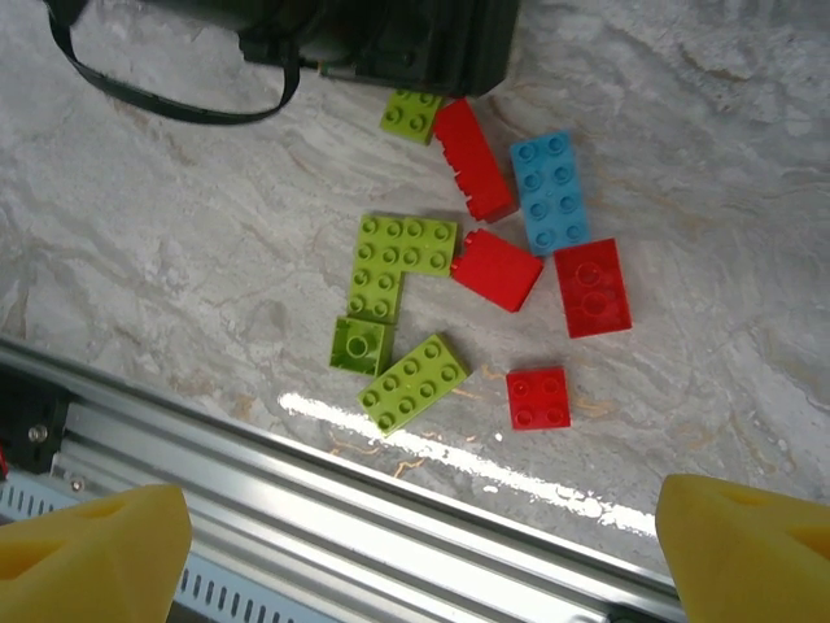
If you stood behind the lens, would the lime brick at (431, 370) be on your right compared to the red lego at (592, 284)?
no
When shrinking the frame from the left edge only, which survives the crop longest, the lime brick at (431, 370) or the red lego at (592, 284)?
the red lego
After turning the picture upside down, would the lime brick at (431, 370) end up nearer the top edge than the light blue brick at (542, 161)?
yes
If the image is covered over from the top downward, is the light blue brick at (542, 161) hidden before the red lego at (592, 284)?
yes
